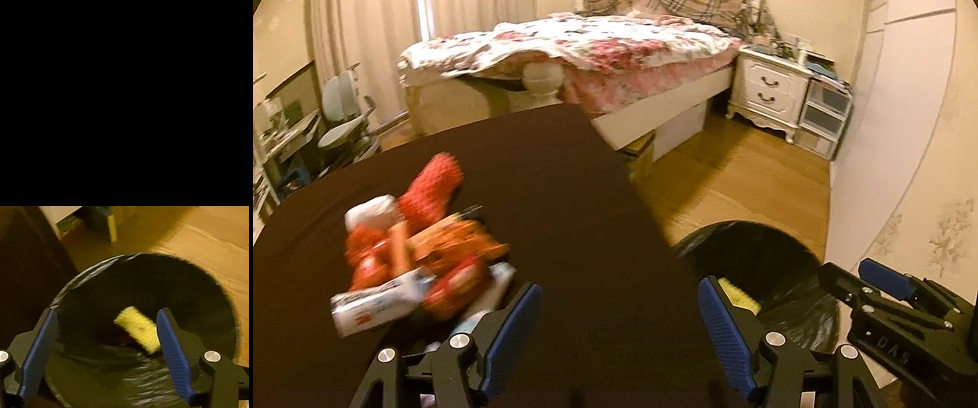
**Question:** Judging by depth only, is the black-lined trash bin at pixel x=219, y=288 nearer to the viewer than point x=198, y=238?
**Answer:** Yes.

**Question:** Point x=200, y=221 — depth? (Unit: cm) Roughly is fine.
**Answer:** Approximately 108 centimetres.

**Question:** What's the distance to point x=140, y=290 from the camera position? (Unit: cm) Roughly is fine.
**Answer:** Approximately 38 centimetres.

**Question:** Which of point x=206, y=257 or point x=192, y=344 is the shorter distance from the camera?
**Answer:** Point x=192, y=344.

